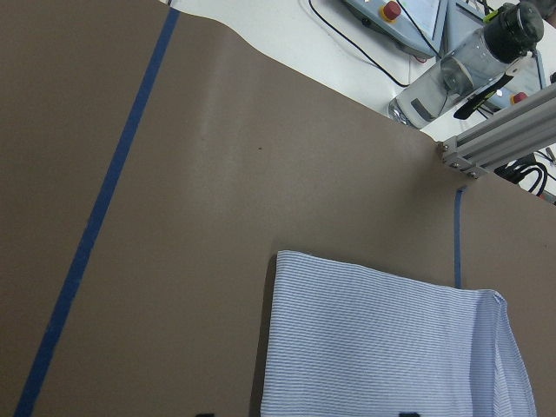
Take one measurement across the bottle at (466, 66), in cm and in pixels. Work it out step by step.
True size ~ 6.7 cm
Edges: (453, 50), (483, 87)
Apparent size = sqrt((483 - 453)**2 + (87 - 50)**2) = 48 px
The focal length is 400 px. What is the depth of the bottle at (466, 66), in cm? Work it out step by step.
Distance from the camera = focal length * true size / apparent size = 400 * 6.7 / 48 = 55.8 cm
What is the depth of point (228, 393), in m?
0.32
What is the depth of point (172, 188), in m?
0.35
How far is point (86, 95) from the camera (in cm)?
34.3
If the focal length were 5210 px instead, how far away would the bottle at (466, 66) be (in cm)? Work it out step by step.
Distance from the camera = focal length * true size / apparent size = 5210 * 6.7 / 48 = 727.2 cm
